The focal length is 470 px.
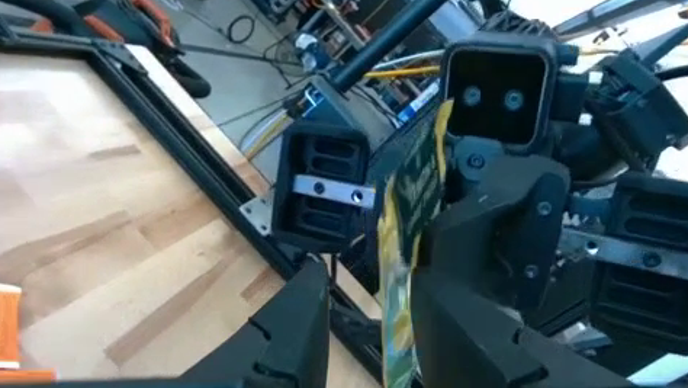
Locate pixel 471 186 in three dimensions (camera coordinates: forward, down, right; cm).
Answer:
(20.6, -0.3, 5.5)

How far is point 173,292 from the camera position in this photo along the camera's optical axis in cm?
44.3

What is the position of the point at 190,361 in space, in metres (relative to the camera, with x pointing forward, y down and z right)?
(0.405, 0.146, -0.134)

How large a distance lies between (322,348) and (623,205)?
0.504ft

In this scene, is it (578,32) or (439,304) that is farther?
(578,32)

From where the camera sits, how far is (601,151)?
0.832ft

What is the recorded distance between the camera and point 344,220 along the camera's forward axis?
235mm

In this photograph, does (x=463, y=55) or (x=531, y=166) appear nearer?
(x=531, y=166)

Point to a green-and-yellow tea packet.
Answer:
[405, 252]

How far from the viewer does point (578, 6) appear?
3588 millimetres

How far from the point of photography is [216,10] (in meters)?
4.444

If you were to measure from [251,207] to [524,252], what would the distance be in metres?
0.492

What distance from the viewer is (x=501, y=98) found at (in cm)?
21.5

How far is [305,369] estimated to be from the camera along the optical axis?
0.067 meters

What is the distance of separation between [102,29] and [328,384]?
4.648 feet

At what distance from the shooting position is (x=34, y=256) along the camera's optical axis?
0.356 metres

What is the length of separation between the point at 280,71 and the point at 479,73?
14.895ft

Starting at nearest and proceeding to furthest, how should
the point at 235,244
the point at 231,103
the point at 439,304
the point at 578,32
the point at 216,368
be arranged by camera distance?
the point at 216,368 < the point at 439,304 < the point at 235,244 < the point at 231,103 < the point at 578,32
